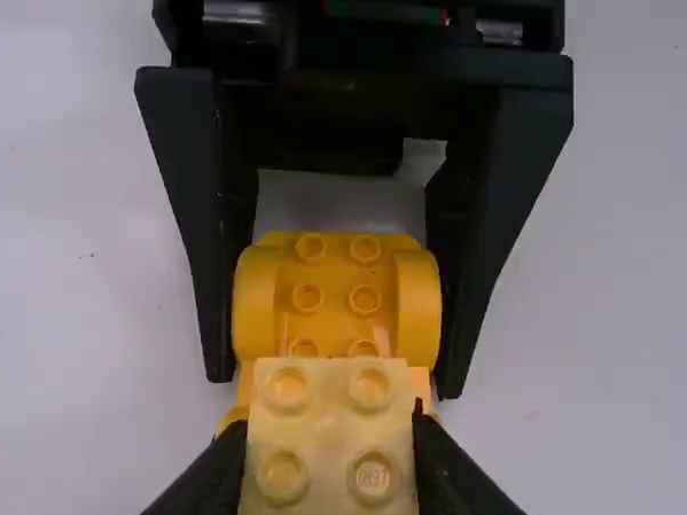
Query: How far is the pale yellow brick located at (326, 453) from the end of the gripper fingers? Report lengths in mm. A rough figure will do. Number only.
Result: 11
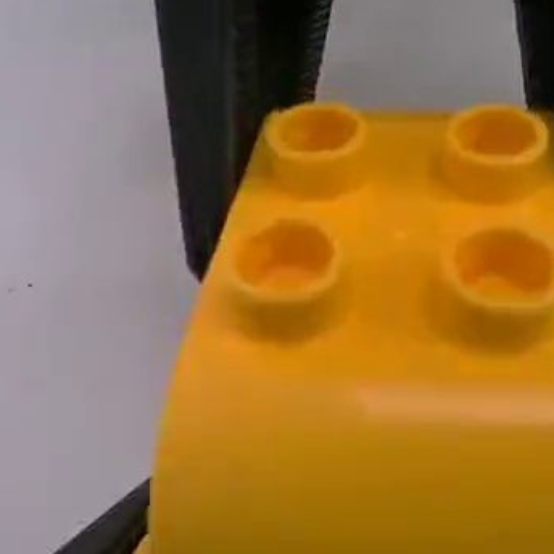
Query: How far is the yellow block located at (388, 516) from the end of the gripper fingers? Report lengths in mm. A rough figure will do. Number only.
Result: 52
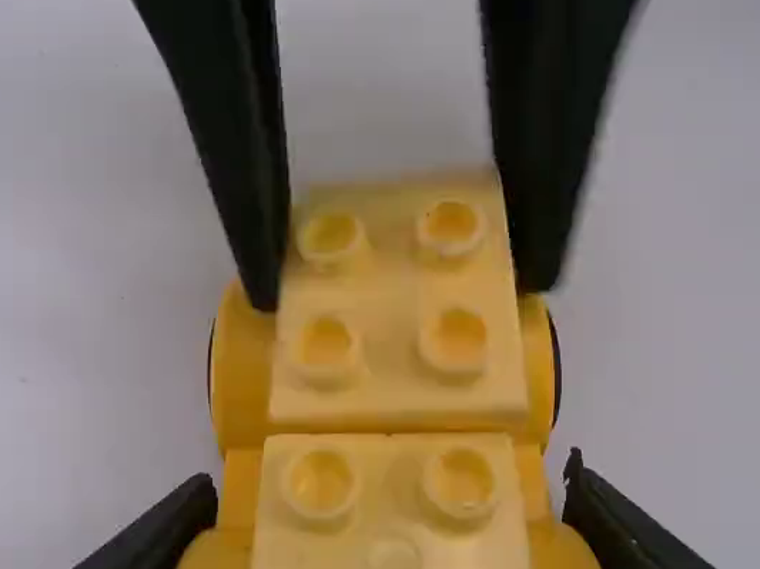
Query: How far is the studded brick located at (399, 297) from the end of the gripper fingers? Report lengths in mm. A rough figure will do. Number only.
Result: 40
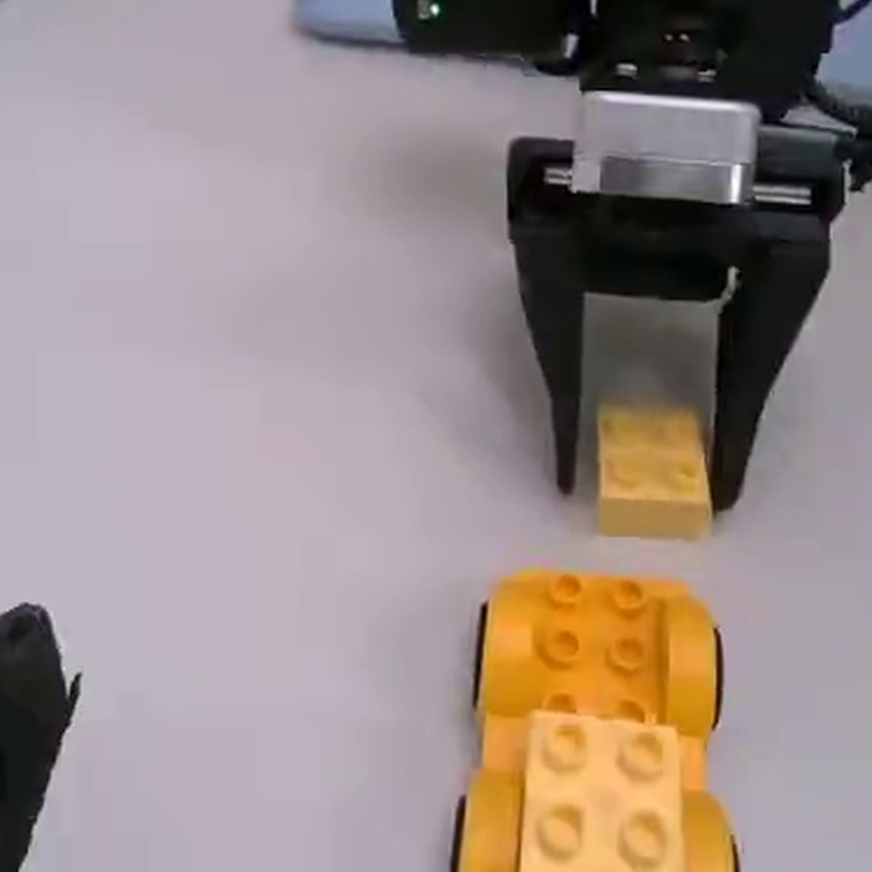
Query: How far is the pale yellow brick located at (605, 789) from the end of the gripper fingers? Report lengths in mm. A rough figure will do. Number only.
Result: 110
